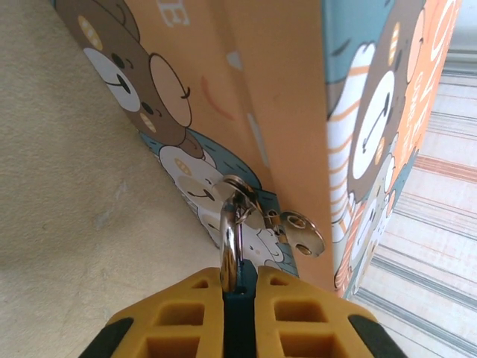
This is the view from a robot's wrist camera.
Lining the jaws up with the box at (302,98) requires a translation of 0.9 centimeters to the right and 6.3 centimeters up.
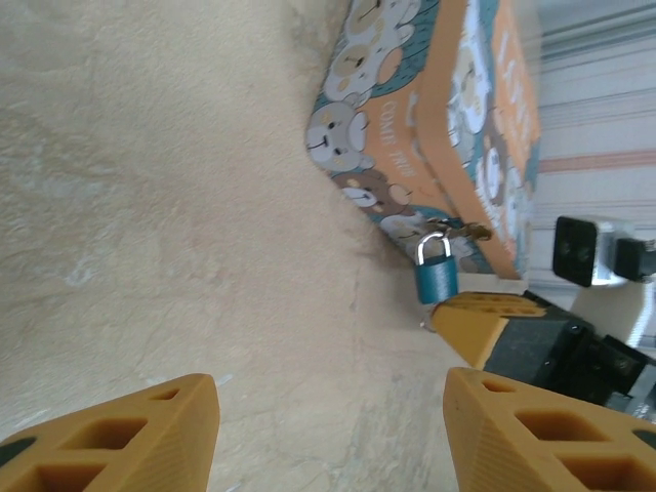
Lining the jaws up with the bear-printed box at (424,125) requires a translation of 3.8 centimeters to the right and 4.5 centimeters up.
